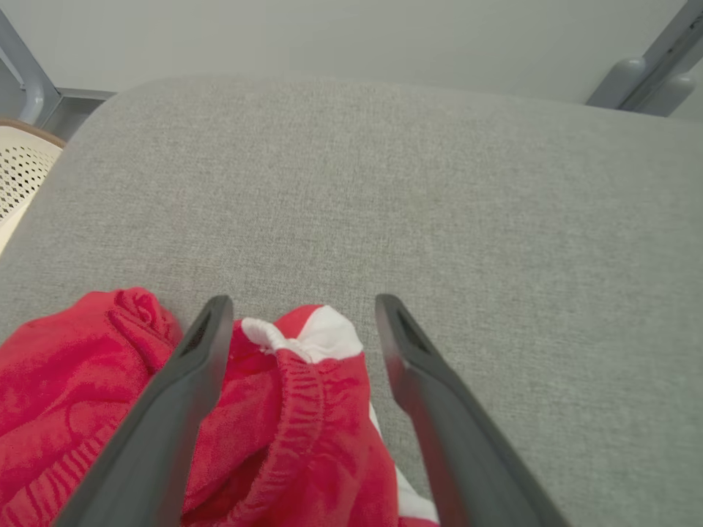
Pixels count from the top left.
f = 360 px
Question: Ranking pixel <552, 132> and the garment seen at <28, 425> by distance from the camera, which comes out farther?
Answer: Between pixel <552, 132> and the garment seen at <28, 425>, the object deeper in the scene is pixel <552, 132>.

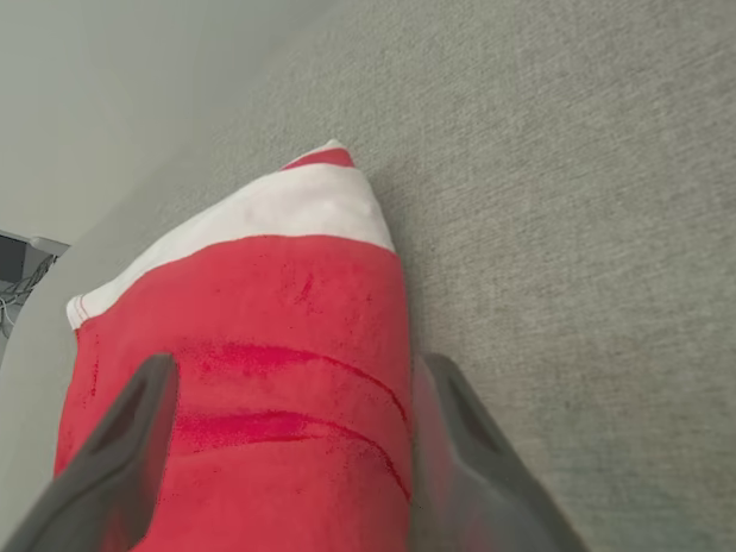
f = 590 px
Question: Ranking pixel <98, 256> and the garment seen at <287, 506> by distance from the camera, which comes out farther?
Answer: Between pixel <98, 256> and the garment seen at <287, 506>, the object deeper in the scene is pixel <98, 256>.

